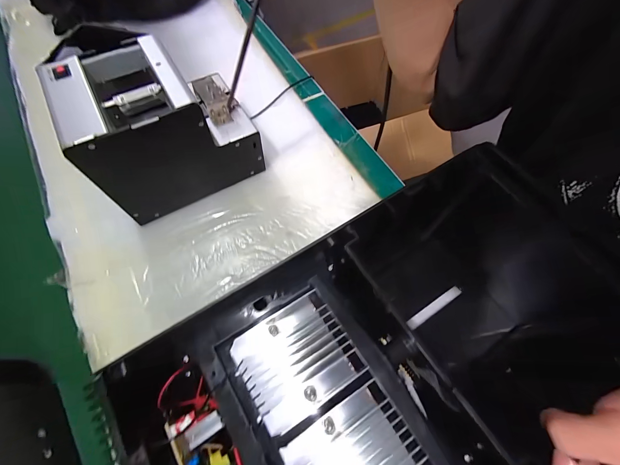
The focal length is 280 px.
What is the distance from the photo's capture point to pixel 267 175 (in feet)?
1.334

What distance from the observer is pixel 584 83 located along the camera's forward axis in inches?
8.13

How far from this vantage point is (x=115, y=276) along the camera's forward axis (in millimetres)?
334

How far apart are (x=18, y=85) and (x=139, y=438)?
0.603 metres

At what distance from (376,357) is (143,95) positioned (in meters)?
0.335

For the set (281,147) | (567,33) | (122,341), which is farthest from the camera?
(281,147)

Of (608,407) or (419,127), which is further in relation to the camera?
(419,127)

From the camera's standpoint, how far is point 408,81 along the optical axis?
1.095 feet

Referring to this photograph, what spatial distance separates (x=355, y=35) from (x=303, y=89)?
4.939ft

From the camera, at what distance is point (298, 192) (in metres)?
0.396

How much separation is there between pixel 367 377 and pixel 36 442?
300 mm

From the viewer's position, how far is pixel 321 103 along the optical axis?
487mm

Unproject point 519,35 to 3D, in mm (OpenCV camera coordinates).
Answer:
(170, -159, 230)

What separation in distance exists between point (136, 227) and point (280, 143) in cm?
22.9

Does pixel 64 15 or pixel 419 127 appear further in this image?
pixel 419 127

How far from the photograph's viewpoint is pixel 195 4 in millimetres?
568

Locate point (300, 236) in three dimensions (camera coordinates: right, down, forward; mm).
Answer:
(-12, 5, 364)

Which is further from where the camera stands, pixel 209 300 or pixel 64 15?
pixel 64 15

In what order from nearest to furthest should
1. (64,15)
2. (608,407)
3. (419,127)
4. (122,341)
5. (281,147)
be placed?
(608,407) < (122,341) < (281,147) < (64,15) < (419,127)

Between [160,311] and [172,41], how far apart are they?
0.512m

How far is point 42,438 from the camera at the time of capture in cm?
25.6

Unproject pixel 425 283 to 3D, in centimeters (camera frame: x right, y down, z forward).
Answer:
(13.1, 5.8, 32.4)

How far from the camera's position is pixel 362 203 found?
0.385 meters
